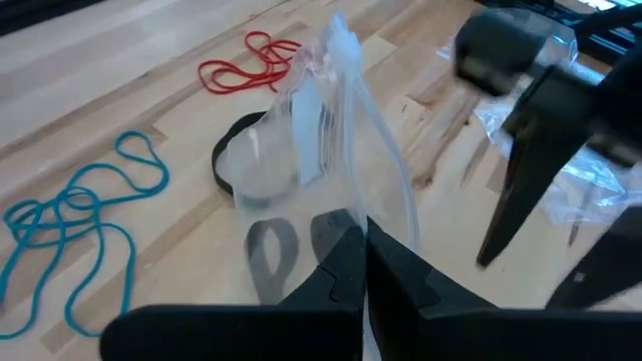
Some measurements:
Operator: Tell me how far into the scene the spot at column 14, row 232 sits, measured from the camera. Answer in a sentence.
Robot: Measured from the camera, the spot at column 14, row 232 is 9.2 inches away.
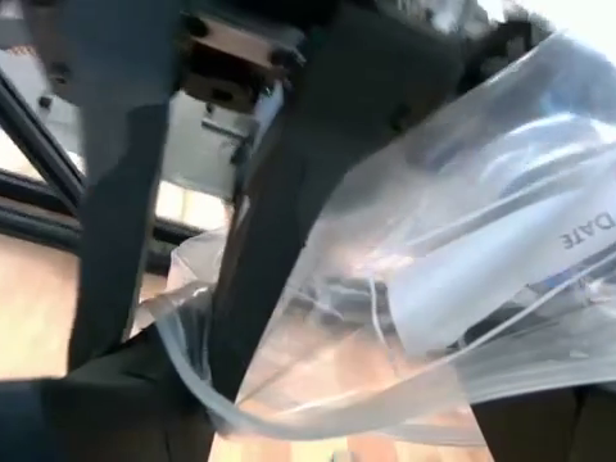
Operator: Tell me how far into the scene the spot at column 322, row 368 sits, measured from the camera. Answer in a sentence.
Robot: Measured from the camera, the spot at column 322, row 368 is 3.4 inches away.
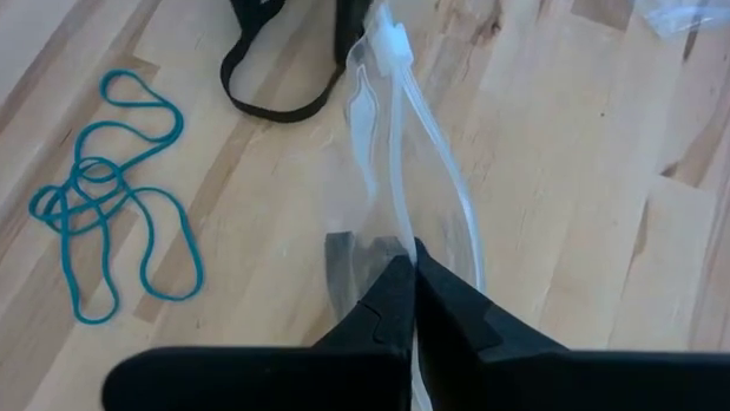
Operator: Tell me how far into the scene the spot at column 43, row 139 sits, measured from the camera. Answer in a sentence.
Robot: Measured from the camera, the spot at column 43, row 139 is 10.4 inches away.
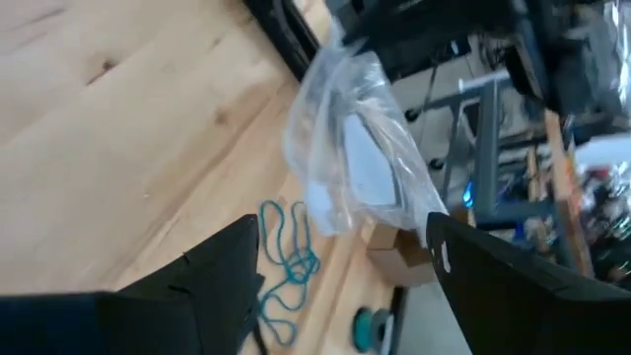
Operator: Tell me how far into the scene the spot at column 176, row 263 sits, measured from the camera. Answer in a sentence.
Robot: Measured from the camera, the spot at column 176, row 263 is 2.7 inches away.
